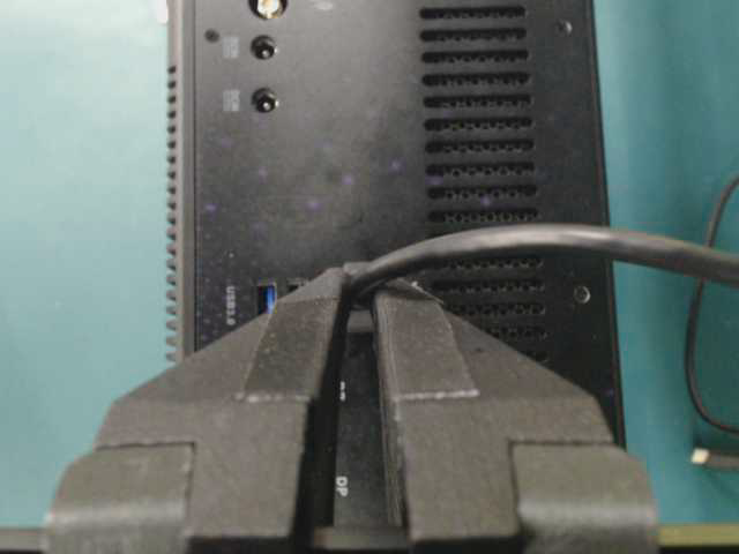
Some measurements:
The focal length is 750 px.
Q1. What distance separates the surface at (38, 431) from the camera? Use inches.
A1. ~14.2 inches

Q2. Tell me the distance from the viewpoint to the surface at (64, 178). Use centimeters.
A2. ~37.0 centimeters

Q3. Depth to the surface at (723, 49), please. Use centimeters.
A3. ~39.2 centimeters

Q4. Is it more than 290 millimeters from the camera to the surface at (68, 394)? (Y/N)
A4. Y

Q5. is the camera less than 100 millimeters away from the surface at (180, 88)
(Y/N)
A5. N

